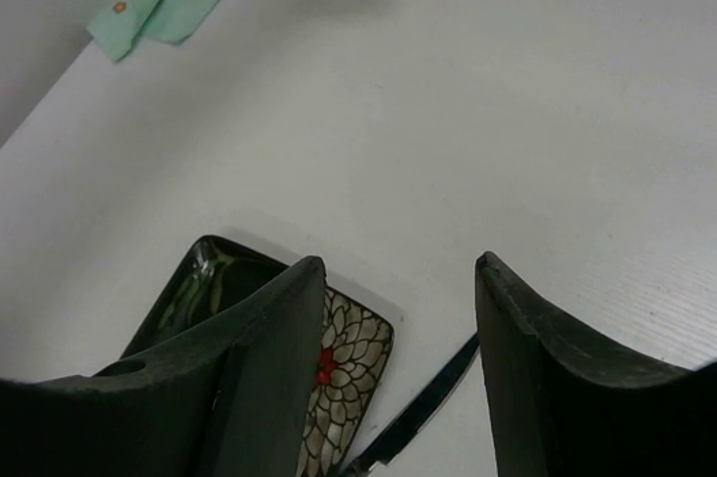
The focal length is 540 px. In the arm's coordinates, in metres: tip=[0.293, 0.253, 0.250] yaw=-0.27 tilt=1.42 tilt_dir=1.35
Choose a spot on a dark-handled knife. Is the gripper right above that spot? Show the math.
Dark-handled knife: at (392, 440)
Spot straight below the gripper: (511, 403)
Gap right in the image ~ -0.078 m
Gap up in the image ~ -0.019 m
Image right, in the arm's axes = (cos(yaw), sin(yaw)) = (cos(-0.27), sin(-0.27)) = (0.964, -0.267)
Image up, in the arm's axes = (-sin(yaw), cos(yaw)) = (0.267, 0.964)
Move = gap right * image right + gap up * image up = -0.078 * (0.964, -0.267) + (-0.019) * (0.267, 0.964) = (-0.080, 0.003) m
Target = tip + move = (0.293, 0.253) + (-0.080, 0.003) = (0.213, 0.256) m
Length of the move = sqrt((-0.080)**2 + 0.003**2) = 0.080 m
Lined up (within 0.02 m)? 0.080 >= 0.02, so no
